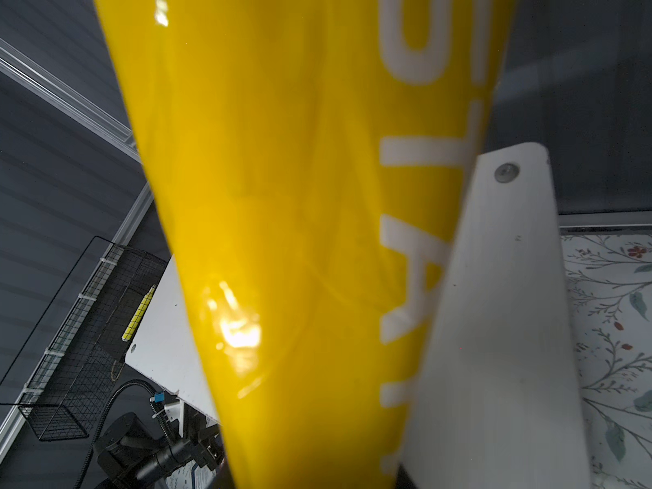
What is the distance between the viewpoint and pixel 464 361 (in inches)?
5.48

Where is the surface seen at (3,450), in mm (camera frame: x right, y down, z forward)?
(-671, 403, 546)

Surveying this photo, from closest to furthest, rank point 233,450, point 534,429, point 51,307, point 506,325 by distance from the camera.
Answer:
1. point 233,450
2. point 534,429
3. point 506,325
4. point 51,307

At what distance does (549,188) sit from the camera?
0.151m

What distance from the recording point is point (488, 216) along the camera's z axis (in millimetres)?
164

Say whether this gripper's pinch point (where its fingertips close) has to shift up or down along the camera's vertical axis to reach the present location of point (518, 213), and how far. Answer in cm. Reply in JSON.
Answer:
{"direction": "up", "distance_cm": 6.4}

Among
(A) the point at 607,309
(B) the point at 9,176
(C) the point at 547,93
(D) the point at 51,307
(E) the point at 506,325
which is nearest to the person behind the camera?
(E) the point at 506,325

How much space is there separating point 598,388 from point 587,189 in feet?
0.816

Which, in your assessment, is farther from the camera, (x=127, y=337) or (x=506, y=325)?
(x=127, y=337)

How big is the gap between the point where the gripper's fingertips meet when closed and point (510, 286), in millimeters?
112

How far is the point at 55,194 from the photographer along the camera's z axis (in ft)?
1.989

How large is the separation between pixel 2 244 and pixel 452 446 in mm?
857

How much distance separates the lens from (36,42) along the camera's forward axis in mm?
492

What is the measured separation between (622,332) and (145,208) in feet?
3.158

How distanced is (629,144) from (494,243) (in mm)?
335

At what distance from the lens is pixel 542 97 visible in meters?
0.314

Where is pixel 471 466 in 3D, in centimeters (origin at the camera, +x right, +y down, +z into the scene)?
(4.1, 5.9, 8.2)

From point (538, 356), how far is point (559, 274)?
0.123ft

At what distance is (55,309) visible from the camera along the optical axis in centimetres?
61.1

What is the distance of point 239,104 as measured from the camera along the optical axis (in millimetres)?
47

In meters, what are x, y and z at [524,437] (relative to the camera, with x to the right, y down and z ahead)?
(0.080, 0.073, 0.116)

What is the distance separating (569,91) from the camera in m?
0.302

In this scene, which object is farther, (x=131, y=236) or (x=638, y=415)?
(x=131, y=236)

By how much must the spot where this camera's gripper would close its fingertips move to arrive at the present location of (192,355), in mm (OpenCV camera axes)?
(-139, 64, 196)

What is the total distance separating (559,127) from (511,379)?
0.347m

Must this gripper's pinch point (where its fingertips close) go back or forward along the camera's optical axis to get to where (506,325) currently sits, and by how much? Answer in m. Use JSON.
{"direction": "forward", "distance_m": 0.041}
